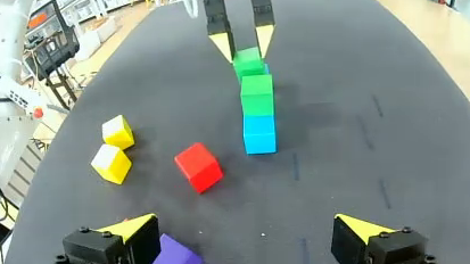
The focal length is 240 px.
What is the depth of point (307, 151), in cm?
24.1
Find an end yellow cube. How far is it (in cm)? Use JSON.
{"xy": [116, 130], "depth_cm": 25.1}
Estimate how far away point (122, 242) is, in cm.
6.8
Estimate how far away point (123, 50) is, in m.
0.47
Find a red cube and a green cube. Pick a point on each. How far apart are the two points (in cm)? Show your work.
Red cube: at (197, 164), depth ≈ 21.0 cm
Green cube: at (258, 99), depth ≈ 22.2 cm
Difference in the image plane ≈ 8.1 cm
Depth difference = 22.2 − 21.0 = 1.2 cm
Total distance = √(difference in the image plane² + depth difference²) = √(8.1² + 1.2²) = 8.2 cm
